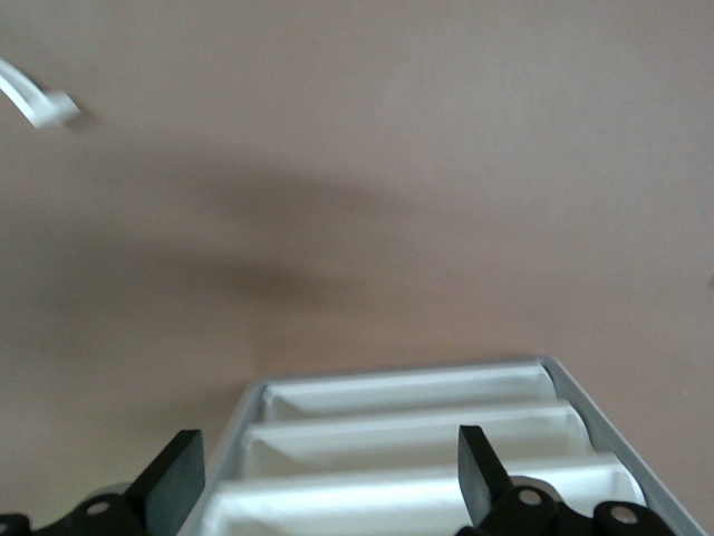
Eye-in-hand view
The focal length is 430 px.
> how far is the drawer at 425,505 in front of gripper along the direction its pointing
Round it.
9 cm
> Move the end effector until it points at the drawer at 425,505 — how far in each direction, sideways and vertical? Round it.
right: 5 cm, down: 9 cm
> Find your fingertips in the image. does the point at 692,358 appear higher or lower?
higher
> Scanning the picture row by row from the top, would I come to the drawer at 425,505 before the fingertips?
no
